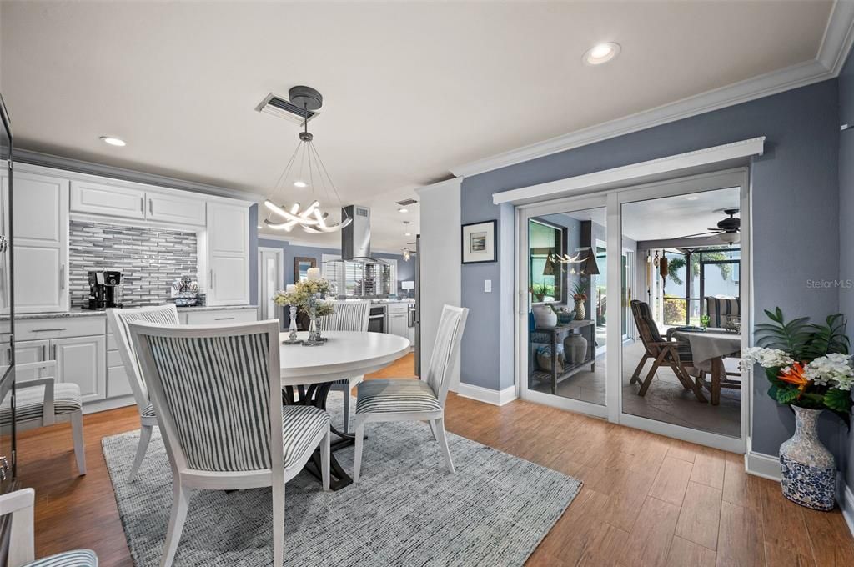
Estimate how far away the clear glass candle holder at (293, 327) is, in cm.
248.2
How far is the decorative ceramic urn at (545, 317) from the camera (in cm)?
350.2
